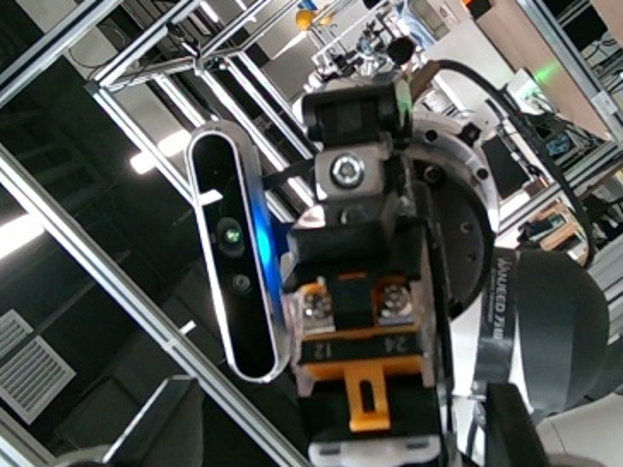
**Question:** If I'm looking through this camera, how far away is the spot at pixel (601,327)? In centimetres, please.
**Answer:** ~37.4cm

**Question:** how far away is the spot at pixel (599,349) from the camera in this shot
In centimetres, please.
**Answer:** ~37.6cm

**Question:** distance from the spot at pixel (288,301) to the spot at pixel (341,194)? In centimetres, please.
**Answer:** ~3.3cm

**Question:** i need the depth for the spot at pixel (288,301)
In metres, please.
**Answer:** ~0.185m

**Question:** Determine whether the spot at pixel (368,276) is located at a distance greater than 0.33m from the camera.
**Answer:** No

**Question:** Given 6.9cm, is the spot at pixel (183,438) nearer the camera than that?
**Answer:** No

